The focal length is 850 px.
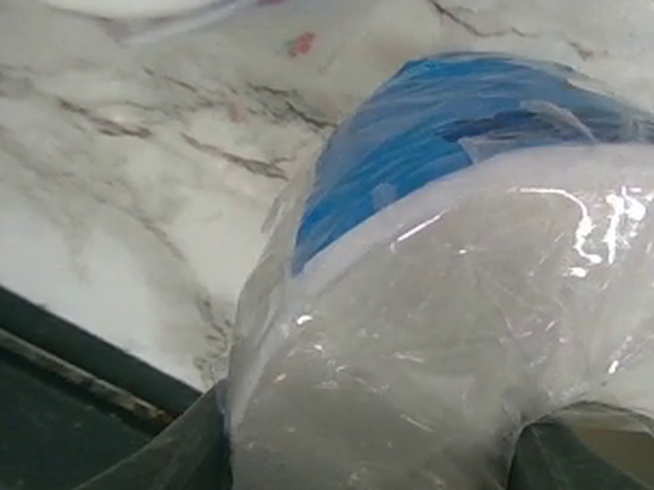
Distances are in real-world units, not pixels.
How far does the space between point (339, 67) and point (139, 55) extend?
6.2 cm

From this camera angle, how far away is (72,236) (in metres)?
0.287

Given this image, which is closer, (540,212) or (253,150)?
(540,212)

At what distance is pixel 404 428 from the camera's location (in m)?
0.114

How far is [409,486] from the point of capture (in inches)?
4.56

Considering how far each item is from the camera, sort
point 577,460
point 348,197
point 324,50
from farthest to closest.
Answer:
1. point 324,50
2. point 348,197
3. point 577,460

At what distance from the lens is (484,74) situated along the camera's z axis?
161mm

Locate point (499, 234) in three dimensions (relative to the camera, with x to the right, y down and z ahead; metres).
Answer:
(0.022, -0.001, 0.105)

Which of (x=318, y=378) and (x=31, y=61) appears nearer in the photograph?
(x=318, y=378)

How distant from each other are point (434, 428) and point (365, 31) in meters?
0.167

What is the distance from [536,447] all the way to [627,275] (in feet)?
0.082

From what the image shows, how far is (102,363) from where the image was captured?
30.0cm

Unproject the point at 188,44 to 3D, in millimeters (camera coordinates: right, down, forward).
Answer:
(-41, -61, 266)

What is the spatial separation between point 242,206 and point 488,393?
174mm

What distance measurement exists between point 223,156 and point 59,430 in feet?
0.385

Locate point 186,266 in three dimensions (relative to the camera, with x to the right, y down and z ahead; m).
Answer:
(-0.045, 0.007, 0.283)

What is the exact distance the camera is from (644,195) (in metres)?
0.101

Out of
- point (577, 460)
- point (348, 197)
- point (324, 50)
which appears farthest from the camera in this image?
point (324, 50)

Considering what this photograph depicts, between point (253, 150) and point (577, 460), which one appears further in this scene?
point (253, 150)

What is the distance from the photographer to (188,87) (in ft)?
0.882

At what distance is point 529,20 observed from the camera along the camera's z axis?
247mm

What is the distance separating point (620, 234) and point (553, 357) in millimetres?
18

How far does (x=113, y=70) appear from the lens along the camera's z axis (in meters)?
0.272
